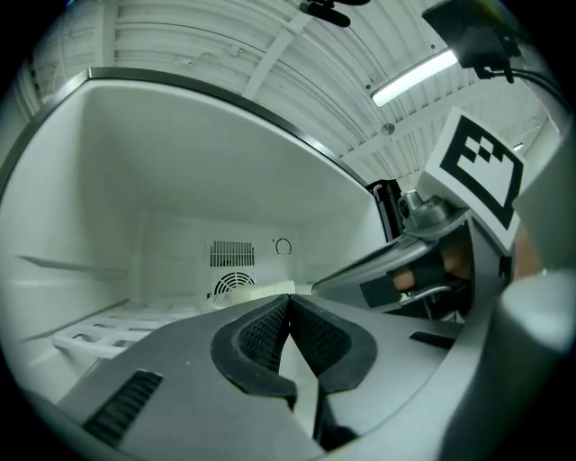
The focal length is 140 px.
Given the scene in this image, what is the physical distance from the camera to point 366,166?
121.13 inches

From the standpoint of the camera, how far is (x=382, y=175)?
11.264ft

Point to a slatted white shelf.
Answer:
(94, 332)

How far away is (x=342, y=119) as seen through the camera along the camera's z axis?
6.035 feet

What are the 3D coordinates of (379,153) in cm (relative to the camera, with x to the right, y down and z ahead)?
(215.1, -181.2, 260.3)

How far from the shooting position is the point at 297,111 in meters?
1.695

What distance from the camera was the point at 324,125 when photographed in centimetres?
197.7

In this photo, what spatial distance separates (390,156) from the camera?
264.9cm

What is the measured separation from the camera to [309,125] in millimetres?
1972

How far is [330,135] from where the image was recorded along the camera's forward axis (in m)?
2.190

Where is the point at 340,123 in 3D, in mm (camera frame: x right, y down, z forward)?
(918, -1861, 1930)

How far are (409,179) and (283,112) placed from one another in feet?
14.289
